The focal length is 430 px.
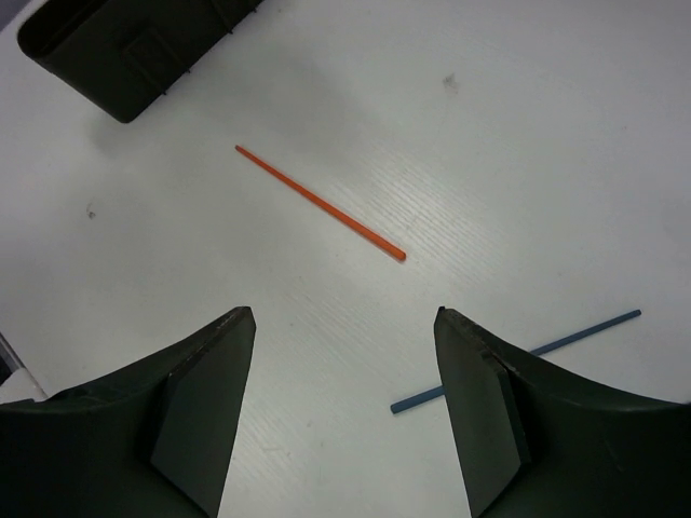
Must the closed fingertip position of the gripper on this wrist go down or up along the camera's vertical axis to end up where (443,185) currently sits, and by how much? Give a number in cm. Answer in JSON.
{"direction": "up", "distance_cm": 7.9}

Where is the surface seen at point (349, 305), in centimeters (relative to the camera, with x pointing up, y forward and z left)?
(-3.8, 33.4, -0.6)

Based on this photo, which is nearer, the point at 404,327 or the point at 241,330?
the point at 241,330

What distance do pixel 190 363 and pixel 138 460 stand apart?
0.026 meters

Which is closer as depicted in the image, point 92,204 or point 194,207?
point 194,207

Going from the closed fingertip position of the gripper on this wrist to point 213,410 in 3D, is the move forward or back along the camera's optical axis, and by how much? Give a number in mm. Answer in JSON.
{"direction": "back", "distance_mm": 43}

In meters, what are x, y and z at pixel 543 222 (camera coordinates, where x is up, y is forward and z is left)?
(0.026, 0.320, -0.152)

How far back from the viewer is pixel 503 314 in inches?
12.18

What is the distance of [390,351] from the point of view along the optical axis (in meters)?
0.319

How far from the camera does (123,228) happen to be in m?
0.395

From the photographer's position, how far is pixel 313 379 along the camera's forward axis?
32.6 cm

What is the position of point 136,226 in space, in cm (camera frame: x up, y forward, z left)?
(2.9, 39.3, 19.0)

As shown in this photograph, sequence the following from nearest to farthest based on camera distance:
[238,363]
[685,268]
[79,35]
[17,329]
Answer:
1. [238,363]
2. [685,268]
3. [79,35]
4. [17,329]

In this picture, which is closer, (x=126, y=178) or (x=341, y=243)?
(x=341, y=243)

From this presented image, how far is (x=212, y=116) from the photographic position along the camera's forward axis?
406 millimetres

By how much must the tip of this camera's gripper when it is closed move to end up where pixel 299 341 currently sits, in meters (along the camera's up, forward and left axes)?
(-0.046, 0.186, 0.033)

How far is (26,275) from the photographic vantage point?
40.5cm

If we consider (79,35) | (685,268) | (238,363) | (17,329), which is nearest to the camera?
(238,363)

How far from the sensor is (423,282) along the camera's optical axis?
32.7cm

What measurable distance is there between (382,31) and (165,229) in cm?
27.0

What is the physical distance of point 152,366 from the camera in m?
0.091

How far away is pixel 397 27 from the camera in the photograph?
0.389m

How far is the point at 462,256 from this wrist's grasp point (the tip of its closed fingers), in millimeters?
201

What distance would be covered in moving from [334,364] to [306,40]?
302 mm

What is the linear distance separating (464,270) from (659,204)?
0.482 feet

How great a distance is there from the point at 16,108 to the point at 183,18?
0.769ft

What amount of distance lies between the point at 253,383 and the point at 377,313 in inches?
4.42
